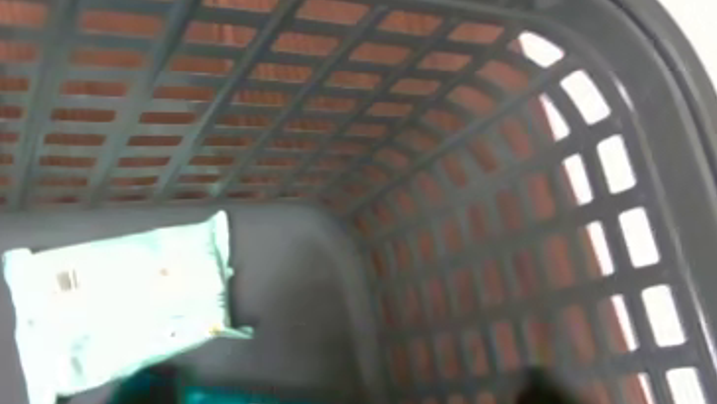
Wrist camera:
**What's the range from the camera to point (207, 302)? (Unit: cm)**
36.7

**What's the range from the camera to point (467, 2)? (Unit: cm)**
22.5

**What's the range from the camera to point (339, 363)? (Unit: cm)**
41.2

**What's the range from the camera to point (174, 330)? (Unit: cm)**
35.4

